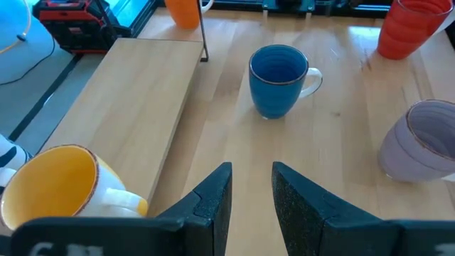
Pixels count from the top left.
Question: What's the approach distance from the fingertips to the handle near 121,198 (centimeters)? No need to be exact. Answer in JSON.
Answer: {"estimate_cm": 9}

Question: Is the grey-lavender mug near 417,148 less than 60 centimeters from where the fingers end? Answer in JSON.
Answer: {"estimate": true}

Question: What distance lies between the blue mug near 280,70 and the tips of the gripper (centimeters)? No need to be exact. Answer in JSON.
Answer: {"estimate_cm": 30}

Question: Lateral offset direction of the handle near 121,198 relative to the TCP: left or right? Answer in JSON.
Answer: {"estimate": "left"}

